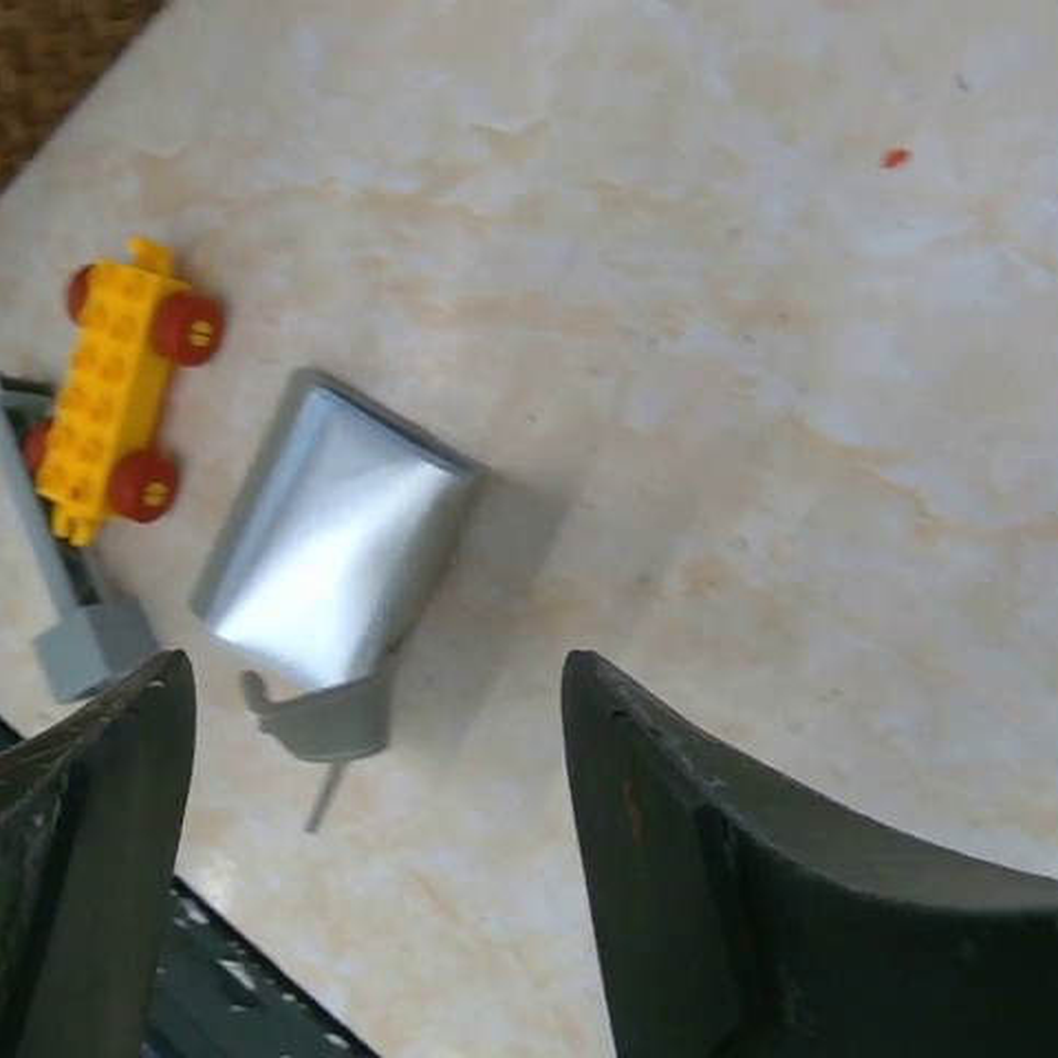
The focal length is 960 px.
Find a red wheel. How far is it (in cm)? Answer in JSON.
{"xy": [186, 325], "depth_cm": 35.3}
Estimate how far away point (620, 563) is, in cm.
30.1
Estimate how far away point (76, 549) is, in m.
0.392
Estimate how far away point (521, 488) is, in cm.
31.6
